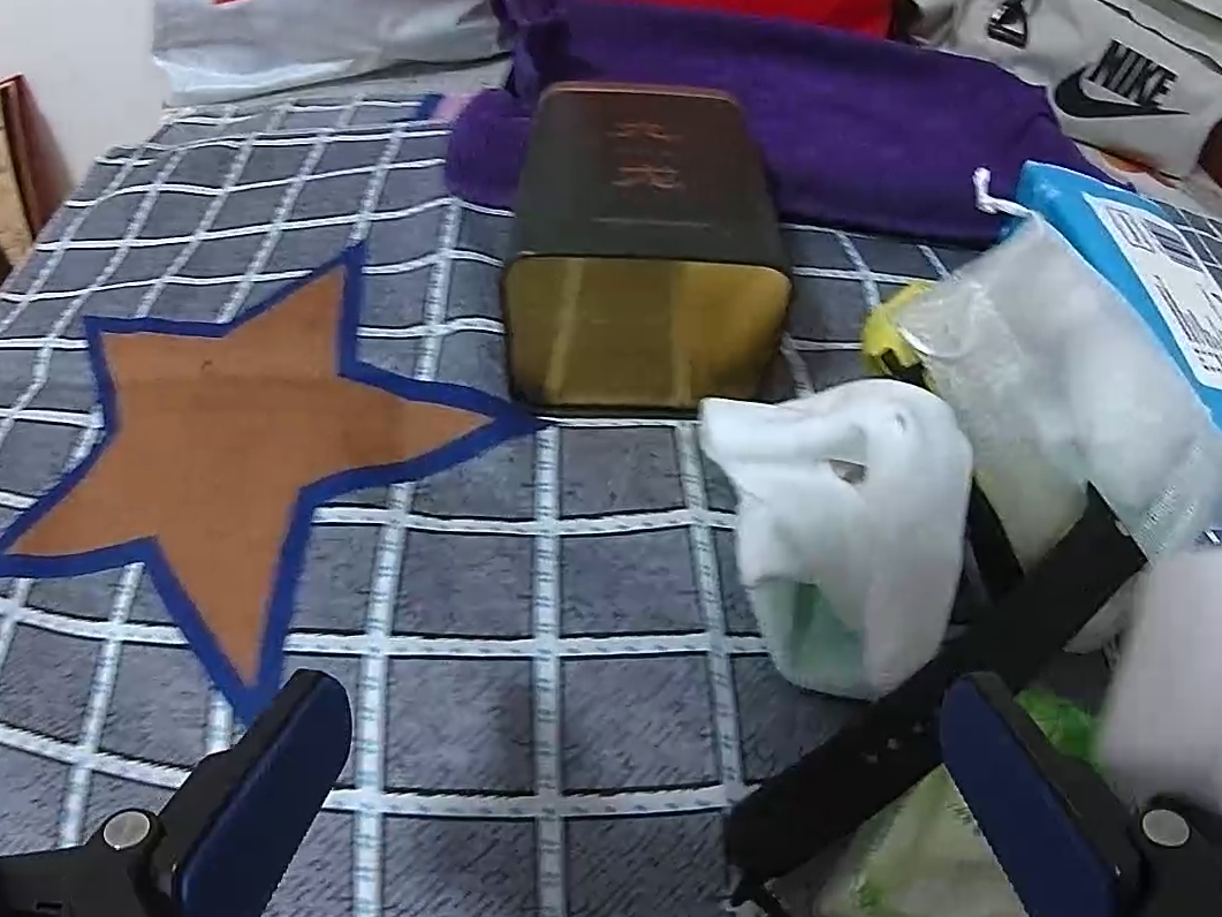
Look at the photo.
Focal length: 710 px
Comparing the dark tin with the grey pouch, the nearer to the camera is the dark tin.
The camera is separated from the checked bedspread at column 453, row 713 by 15.9 centimetres.
From the image, the width of the dark tin is estimated at 7.4 centimetres.
